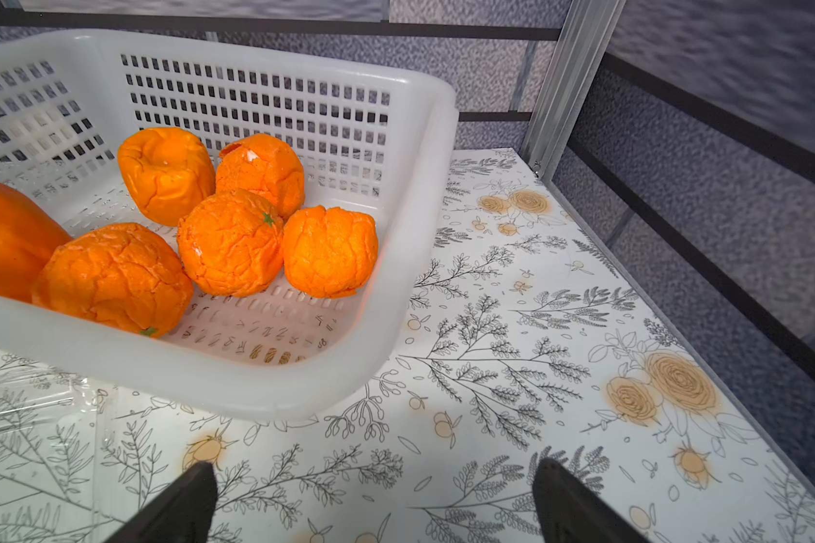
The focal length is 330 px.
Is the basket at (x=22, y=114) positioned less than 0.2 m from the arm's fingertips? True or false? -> false
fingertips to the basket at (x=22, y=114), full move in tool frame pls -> 0.279 m to the left / 0.091 m up / 0.226 m forward
